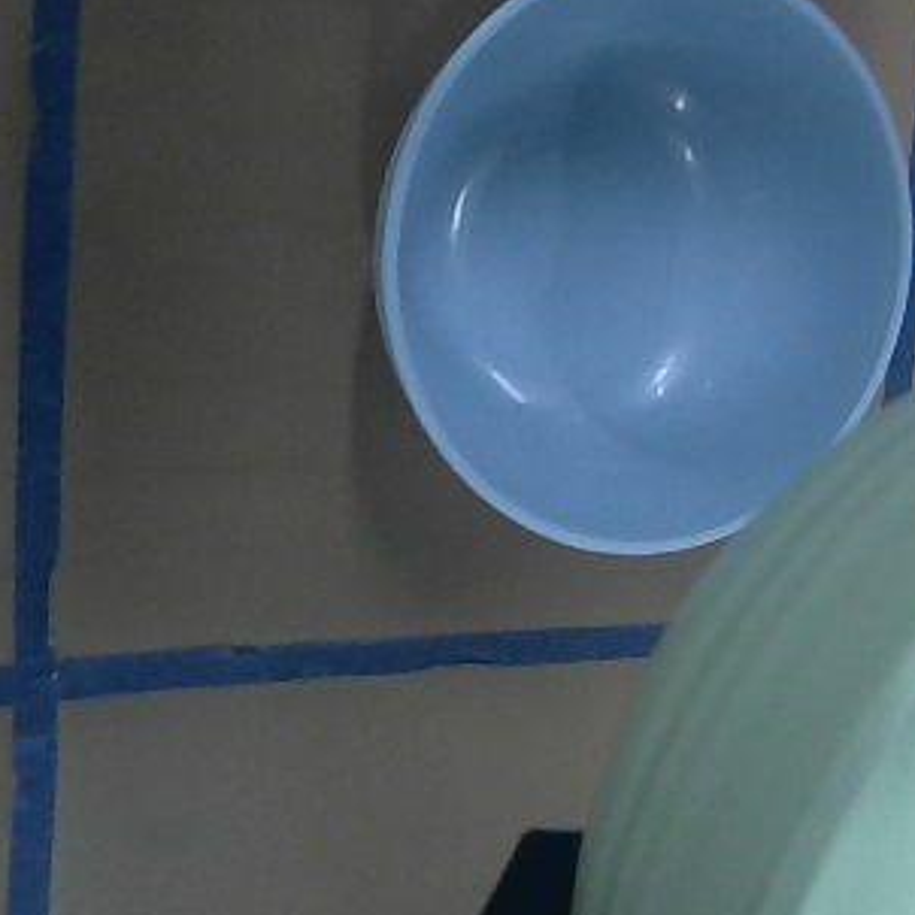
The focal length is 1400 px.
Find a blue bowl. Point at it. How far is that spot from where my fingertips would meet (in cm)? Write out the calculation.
Where the fingertips would meet: at (590, 912), depth: about 16.0 cm
Blue bowl: at (643, 207), depth: about 36.1 cm
Ahead = object depth - fingertip depth = 36.1 - 16.0 = 20.1 cm
Right of the fingertips: about 2.9 cm
Down from the fingertips: about -10.9 cm
Straight-line distance = sqrt(ahead^2 + right^2 + down^2) = sqrt(20.1^2 + 2.9^2 + (-10.9)^2) = 23.0 cm
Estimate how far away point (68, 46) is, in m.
0.315
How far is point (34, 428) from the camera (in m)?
0.325
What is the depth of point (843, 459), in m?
0.130
